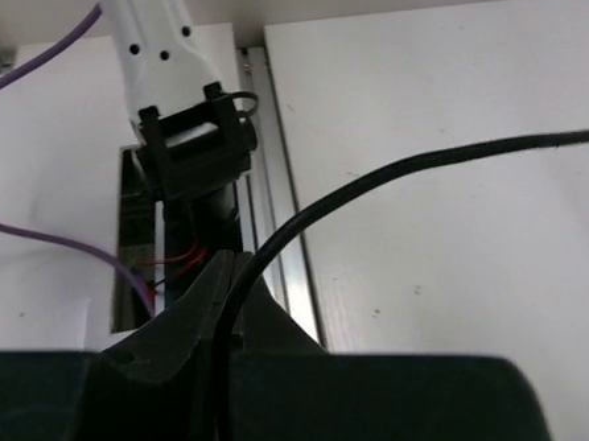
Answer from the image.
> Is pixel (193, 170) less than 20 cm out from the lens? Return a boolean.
false
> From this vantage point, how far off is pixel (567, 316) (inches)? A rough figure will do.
17 in
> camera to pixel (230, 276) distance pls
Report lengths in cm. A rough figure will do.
12 cm
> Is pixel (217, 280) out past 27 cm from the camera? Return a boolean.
false
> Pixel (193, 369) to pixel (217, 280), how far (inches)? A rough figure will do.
2 in
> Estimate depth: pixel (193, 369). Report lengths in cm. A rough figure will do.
7 cm
